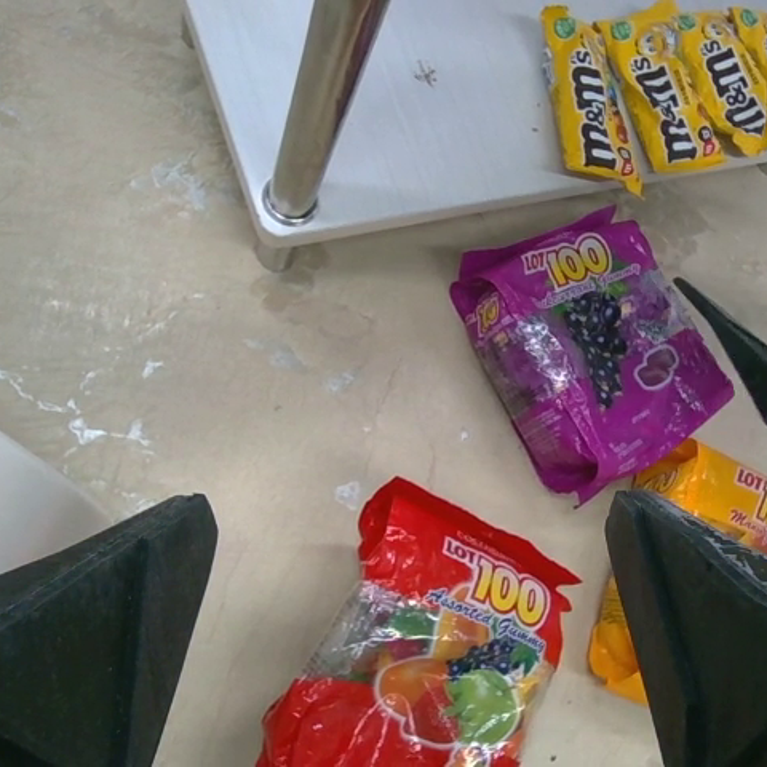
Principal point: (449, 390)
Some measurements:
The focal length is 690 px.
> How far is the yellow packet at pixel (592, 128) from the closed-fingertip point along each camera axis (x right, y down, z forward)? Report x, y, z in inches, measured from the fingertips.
(3.8, -7.4, 11.0)
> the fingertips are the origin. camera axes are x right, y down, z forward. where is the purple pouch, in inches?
(4.2, -1.3, 11.5)
